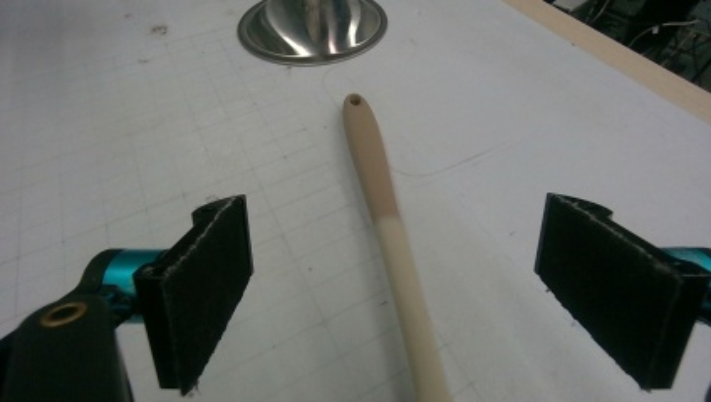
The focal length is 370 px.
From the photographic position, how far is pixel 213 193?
0.234 meters

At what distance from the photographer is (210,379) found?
0.169 metres

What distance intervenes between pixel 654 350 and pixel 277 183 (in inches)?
8.11

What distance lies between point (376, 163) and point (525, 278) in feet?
0.357

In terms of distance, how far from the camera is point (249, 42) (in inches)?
13.29

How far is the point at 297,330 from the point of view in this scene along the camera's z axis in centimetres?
18.1

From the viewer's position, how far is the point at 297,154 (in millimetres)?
254

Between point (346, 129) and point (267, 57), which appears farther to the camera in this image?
point (267, 57)

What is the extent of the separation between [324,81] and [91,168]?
183mm

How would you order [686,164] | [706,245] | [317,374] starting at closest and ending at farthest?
[317,374] < [706,245] < [686,164]

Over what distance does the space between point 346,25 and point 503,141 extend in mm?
190

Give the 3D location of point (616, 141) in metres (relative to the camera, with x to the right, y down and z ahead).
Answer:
(0.185, -0.042, 0.256)

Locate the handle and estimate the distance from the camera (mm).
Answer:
[374, 166], 231 mm

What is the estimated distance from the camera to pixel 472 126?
26.9cm

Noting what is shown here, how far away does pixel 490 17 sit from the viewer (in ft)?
1.197

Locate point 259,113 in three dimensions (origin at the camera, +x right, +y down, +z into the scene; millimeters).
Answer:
(-74, -68, 281)

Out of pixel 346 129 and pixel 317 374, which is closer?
pixel 317 374

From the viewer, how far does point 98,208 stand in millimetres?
229
